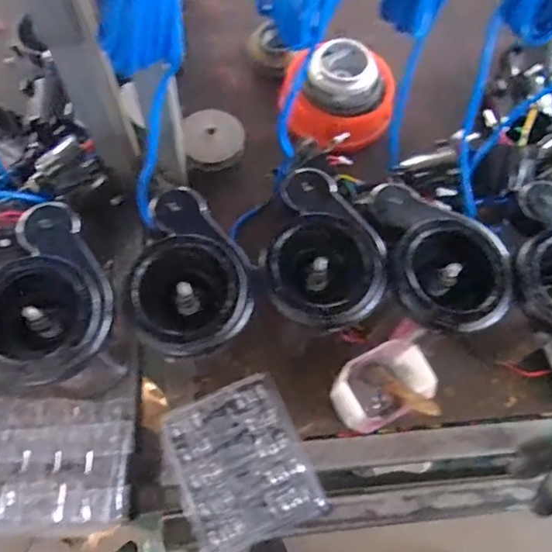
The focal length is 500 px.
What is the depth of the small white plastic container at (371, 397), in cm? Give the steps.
Edges: (336, 413), (427, 360)
Physical size ≈ 12.1 cm
Size in the image = sqrt((427 - 336)^2 + (413 - 360)^2) = 105 px
Depth = focal length * physical size / size in the image = 500 * 12.1 / 105 = 57.6 cm
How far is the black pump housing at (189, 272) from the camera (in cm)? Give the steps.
Edges: (184, 186), (184, 358)
Physical size ≈ 16.8 cm
Size in the image = 358 - 186 = 172 px
Depth = focal length * physical size / size in the image = 500 * 16.8 / 172 = 48.8 cm
